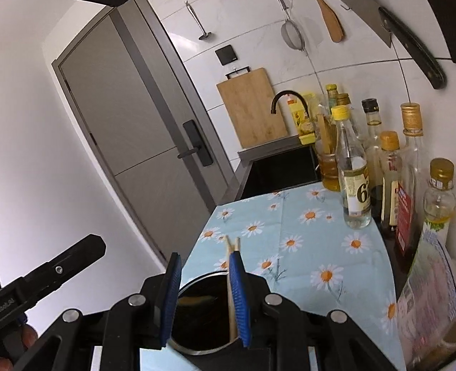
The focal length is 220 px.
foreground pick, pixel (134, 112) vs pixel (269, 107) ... Pixel (269, 107)
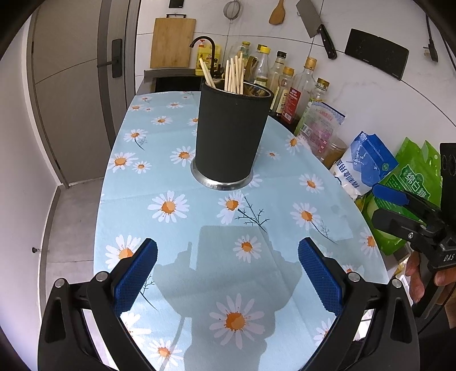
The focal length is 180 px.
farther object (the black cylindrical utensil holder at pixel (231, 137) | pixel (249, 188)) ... Pixel (249, 188)
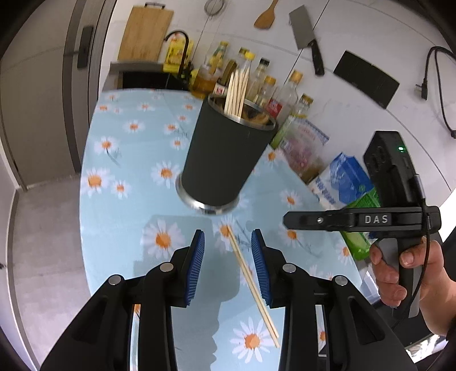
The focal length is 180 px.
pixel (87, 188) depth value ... 21.9cm
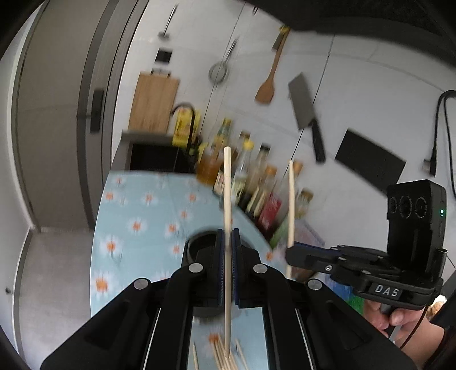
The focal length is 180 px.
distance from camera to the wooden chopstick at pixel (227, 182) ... 14.0cm
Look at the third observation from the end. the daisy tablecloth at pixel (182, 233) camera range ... 23.1cm
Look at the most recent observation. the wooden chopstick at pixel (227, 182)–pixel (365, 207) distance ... 36.1cm
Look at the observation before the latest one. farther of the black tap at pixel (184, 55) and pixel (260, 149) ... The black tap at pixel (184, 55)
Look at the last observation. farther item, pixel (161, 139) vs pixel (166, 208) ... Pixel (161, 139)
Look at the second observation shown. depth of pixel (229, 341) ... 14.3cm
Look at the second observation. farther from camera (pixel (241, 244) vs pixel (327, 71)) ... Pixel (327, 71)
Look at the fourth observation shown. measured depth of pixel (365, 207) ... 31.3cm
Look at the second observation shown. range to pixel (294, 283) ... 20.3cm
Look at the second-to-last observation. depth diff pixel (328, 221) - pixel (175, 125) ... -28.7cm
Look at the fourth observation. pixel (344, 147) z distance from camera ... 35.4cm
